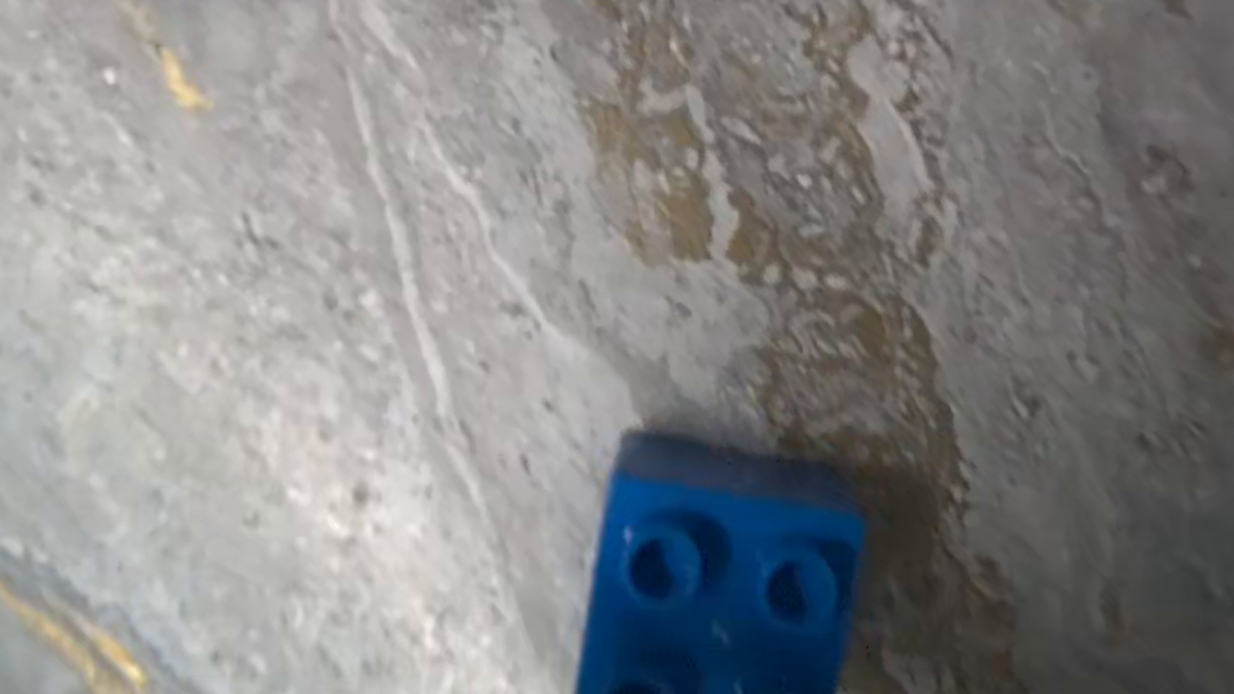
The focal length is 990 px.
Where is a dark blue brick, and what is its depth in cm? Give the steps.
Pixel: (735, 540)
Endpoints: (592, 583), (849, 626)
Size in the image = sqrt((849 - 592)^2 + (626 - 583)^2) = 261 px
Actual size ≈ 3.1 cm
Depth = focal length * actual size / size in the image = 990 * 3.1 / 261 = 11.8 cm
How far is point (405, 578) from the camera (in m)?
0.138
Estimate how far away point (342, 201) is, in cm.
13.5
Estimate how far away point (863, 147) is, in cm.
13.8
